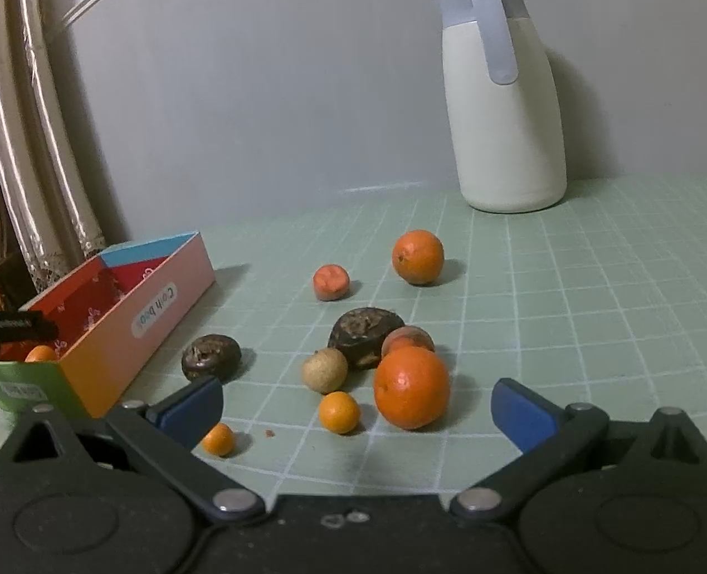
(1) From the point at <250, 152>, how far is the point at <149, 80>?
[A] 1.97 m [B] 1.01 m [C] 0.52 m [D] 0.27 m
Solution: D
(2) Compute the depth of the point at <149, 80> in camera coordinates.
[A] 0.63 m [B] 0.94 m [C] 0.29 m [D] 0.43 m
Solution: A
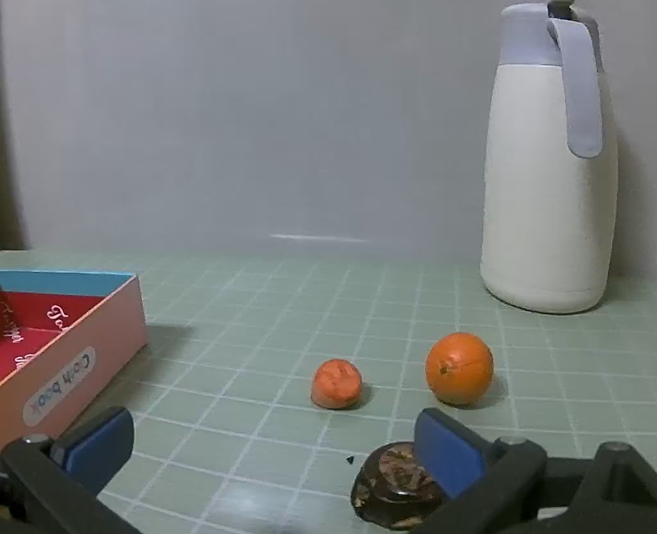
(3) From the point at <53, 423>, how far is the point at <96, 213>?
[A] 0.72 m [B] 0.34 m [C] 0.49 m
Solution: C
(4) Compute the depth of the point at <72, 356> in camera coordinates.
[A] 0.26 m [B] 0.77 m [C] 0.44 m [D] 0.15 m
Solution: A
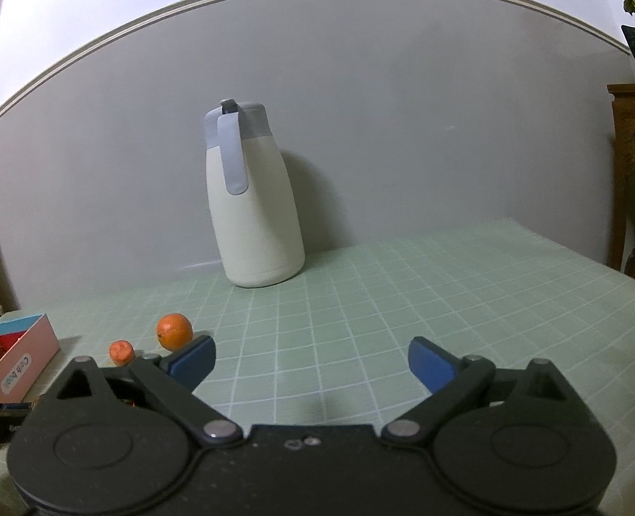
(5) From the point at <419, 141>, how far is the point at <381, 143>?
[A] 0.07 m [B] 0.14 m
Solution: A
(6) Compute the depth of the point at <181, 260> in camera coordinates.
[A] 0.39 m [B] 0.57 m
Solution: B
